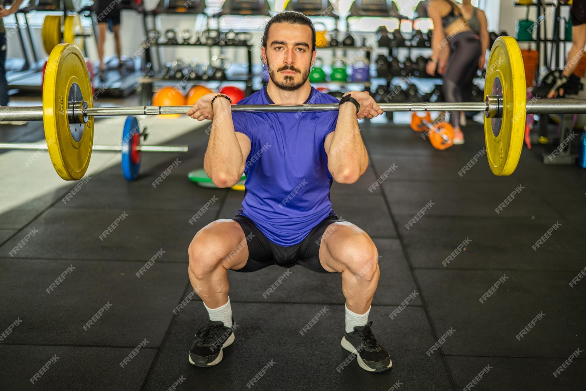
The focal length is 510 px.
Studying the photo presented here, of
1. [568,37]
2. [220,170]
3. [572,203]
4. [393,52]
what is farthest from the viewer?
[393,52]

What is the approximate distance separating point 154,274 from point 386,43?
402cm

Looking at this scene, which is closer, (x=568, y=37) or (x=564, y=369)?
(x=564, y=369)

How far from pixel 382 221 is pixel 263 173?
52.5 inches

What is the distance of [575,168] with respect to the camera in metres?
3.79

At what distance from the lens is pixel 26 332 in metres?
1.85

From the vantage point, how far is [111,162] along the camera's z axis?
3.90 meters

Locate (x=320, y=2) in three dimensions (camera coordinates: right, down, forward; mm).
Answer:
(313, -2226, 5926)

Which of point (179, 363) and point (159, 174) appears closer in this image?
point (179, 363)

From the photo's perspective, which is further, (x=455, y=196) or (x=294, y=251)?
(x=455, y=196)

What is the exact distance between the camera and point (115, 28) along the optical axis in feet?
20.8

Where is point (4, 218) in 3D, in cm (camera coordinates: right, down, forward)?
(-161, 13, 286)

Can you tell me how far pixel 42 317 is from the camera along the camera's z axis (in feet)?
6.36

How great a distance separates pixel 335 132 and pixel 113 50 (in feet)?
22.8

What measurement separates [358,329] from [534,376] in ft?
1.88

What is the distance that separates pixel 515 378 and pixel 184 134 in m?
3.74

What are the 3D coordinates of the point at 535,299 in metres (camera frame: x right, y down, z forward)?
(0.98, 0.42, 2.08)

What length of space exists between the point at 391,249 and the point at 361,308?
0.93 m

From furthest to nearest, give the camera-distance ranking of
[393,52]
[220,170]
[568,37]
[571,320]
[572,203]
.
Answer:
[393,52] > [568,37] > [572,203] > [571,320] > [220,170]

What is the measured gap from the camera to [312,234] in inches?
66.8

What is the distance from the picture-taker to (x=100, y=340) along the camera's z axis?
1812 millimetres

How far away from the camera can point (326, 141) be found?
1.72 m

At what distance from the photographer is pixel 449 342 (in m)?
1.81
